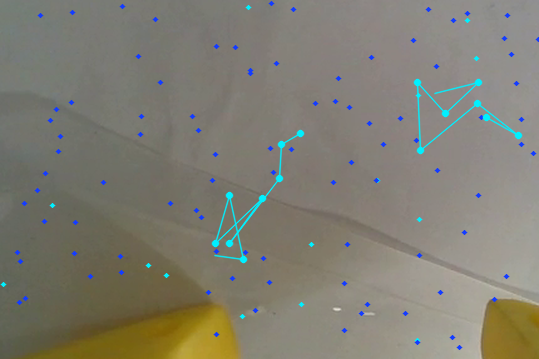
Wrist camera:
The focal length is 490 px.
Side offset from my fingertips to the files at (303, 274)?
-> left: 0.3 in
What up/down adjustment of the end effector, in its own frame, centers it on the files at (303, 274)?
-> up: 0.4 in
